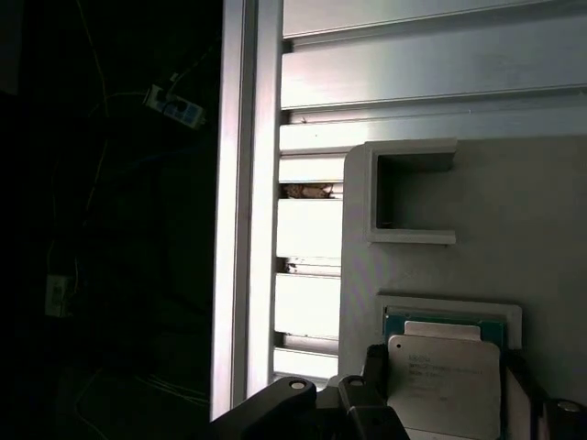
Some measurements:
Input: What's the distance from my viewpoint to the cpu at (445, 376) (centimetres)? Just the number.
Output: 15.4
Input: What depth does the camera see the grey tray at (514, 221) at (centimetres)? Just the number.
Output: 13.5
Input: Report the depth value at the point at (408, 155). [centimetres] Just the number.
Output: 12.9
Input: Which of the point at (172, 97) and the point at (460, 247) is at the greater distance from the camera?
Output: point at (172, 97)
